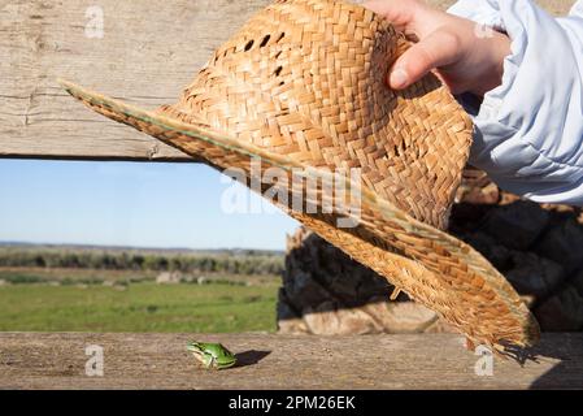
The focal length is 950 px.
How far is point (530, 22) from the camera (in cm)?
70.6
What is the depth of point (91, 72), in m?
0.857
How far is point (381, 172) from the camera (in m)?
0.583
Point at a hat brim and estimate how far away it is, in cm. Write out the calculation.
Pixel: (372, 237)
Edges: (60, 81), (535, 326)
Size in pixels = √((535 - 60)² + (326 - 81)²) = 534 px
True size ≈ 32.4 cm
Depth = focal length × true size / size in pixels = 950 × 32.4 / 534 = 57.6 cm
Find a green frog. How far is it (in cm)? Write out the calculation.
Pixel: (212, 355)
Edges: (187, 346), (235, 363)
Size in pixels = √((235 - 187)² + (363 - 346)²) = 51 px
True size ≈ 4.3 cm
Depth = focal length × true size / size in pixels = 950 × 4.3 / 51 = 80.1 cm
